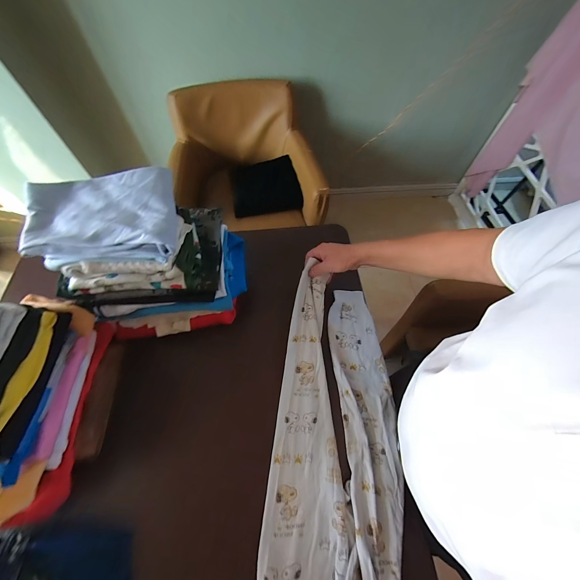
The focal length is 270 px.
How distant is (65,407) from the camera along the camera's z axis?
49.5 cm

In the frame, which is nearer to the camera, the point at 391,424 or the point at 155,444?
the point at 391,424

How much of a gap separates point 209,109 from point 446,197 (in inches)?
71.33

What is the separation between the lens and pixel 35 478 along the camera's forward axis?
427mm

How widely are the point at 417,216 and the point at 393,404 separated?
1.987m

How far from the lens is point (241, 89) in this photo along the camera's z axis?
1128 millimetres

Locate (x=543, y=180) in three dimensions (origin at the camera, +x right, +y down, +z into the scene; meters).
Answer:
(1.420, -0.615, 1.485)

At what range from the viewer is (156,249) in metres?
0.431

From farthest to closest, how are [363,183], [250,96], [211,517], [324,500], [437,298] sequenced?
[363,183]
[250,96]
[437,298]
[211,517]
[324,500]

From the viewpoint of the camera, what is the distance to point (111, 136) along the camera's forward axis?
1561 millimetres

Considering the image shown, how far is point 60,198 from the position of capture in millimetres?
457

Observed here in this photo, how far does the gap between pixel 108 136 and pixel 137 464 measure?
5.714 feet

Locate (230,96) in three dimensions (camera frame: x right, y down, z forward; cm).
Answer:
(-26.2, -85.0, 116.9)

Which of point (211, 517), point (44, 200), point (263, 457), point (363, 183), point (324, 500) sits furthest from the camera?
point (363, 183)

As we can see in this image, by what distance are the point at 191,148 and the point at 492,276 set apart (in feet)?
4.128

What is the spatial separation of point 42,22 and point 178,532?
1.763m

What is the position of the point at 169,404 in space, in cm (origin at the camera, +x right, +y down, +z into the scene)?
(-36.8, 35.2, 81.3)

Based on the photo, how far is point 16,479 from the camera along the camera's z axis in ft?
1.304

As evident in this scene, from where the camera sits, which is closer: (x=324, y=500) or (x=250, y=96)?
(x=324, y=500)

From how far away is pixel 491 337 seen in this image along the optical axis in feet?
0.864

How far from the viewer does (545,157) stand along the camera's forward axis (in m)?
1.432

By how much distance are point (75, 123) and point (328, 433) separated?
6.268 ft

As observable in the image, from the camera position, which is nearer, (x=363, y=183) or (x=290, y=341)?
(x=290, y=341)
